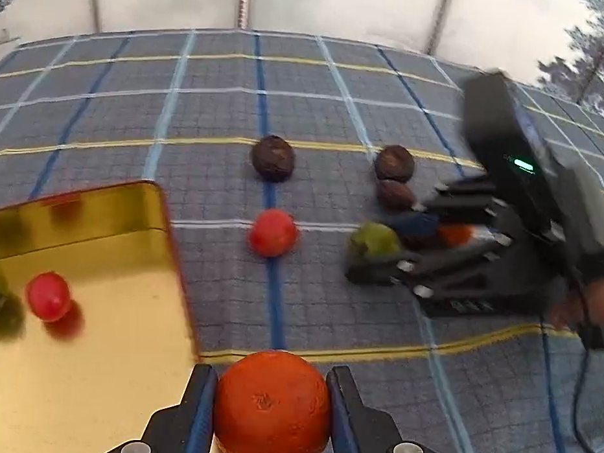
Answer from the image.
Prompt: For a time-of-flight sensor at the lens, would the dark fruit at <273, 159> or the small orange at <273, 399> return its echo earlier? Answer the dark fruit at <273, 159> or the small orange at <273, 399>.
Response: the small orange

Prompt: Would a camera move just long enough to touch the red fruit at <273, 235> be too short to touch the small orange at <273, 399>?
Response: no

